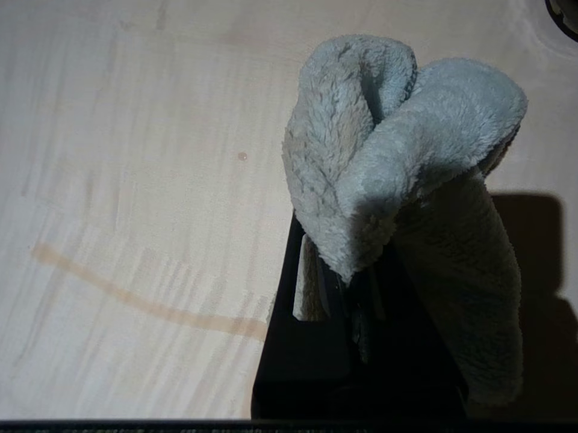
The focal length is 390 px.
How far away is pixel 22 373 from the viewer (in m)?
0.284

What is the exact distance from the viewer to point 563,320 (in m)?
0.185

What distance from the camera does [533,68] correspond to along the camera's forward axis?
0.195m

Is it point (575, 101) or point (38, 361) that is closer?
point (575, 101)

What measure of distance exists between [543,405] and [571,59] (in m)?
0.174

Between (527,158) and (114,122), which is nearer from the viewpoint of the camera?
(527,158)

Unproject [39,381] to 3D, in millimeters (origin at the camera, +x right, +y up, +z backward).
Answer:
(-174, -116, -279)

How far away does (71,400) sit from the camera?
0.269 metres

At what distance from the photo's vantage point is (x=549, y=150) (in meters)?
0.191

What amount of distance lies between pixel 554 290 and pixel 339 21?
189 millimetres

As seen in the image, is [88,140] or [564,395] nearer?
[564,395]

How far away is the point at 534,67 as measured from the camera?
19.5 centimetres

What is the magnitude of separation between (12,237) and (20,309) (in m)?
0.053

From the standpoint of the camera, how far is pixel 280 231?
23.2cm

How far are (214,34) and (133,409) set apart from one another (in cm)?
24.9

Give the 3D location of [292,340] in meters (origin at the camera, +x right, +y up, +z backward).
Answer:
(0.001, -0.024, -0.077)

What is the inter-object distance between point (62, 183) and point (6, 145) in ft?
0.207

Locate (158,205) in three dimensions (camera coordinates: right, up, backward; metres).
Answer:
(-0.085, 0.007, -0.259)

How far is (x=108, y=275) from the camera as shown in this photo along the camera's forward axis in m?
0.267

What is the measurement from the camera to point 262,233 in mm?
236

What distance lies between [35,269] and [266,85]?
210mm
